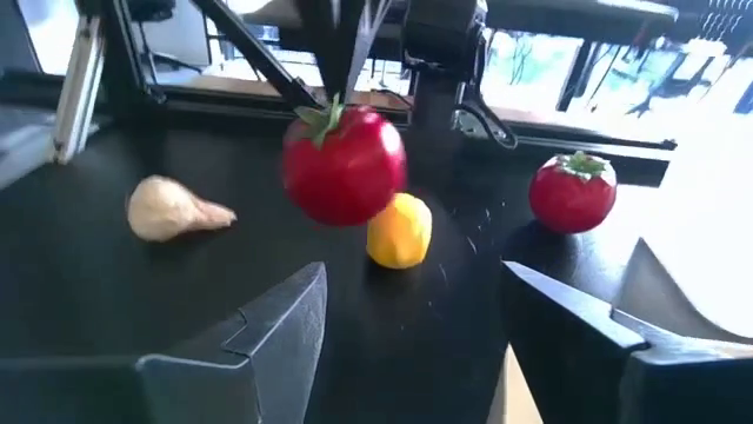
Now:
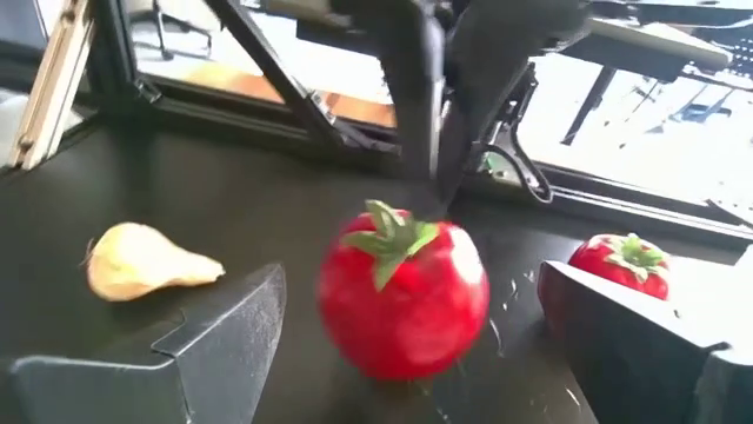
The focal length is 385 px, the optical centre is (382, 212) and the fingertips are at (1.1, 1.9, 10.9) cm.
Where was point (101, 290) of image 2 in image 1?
[141, 228]
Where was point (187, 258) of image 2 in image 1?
[206, 207]
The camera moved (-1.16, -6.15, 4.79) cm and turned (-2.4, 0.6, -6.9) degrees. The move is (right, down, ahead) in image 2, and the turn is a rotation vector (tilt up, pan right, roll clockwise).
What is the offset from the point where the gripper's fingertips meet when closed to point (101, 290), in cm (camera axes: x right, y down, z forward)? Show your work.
Match in image 1: (141, 228)
Lens distortion: small
With the camera's turn undone = (141, 228) rotated by (2.4, -0.6, 6.9) degrees = (136, 182)
Shift in y = 182 − 290 = -108 px
Pixels from centre = 182 − 212 = -30 px
Depth = (focal length × move down − pixels from centre × move ahead) / shift = (385 × (-6.15) − (-30) × 4.79) / (-108) = (-2367.75 − (-143.7)) / (-108) = -2224.05 / (-108) = 20.6 cm
Right of the camera ≈ -15.3 cm
Down from the camera ≈ 4.2 cm
Offset = (right, down, depth) − fingertips = (-15.3, 4.2, 20.6) − (1.1, 1.9, 10.9) = (-16.4, 2.3, 9.7) cm
Between the fingers? no
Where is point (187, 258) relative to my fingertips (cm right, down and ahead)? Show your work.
Match in image 1: (206, 207)
Lens distortion: small
With the camera's turn undone = (206, 207) rotated by (2.4, -0.6, 6.9) degrees = (204, 169)
Shift in y = 169 − 258 = -89 px
Pixels from centre = 169 − 212 = -43 px
Depth = (focal length × move down − pixels from centre × move ahead) / shift = (385 × (-6.15) − (-43) × 4.79) / (-89) = (-2367.75 − (-205.97)) / (-89) = -2161.78 / (-89) = 24.3 cm
Right of the camera = (x − centre x) × depth / focal length = (187 − 382) × 24.3 / 385 = -12.3 cm
Down from the camera = (y − centre y) × depth / focal length = (258 − 212) × 24.3 / 385 = 2.9 cm
Offset = (right, down, depth) − fingertips = (-12.3, 2.9, 24.3) − (1.1, 1.9, 10.9) = (-13.4, 1.0, 13.4) cm
Between the fingers? no
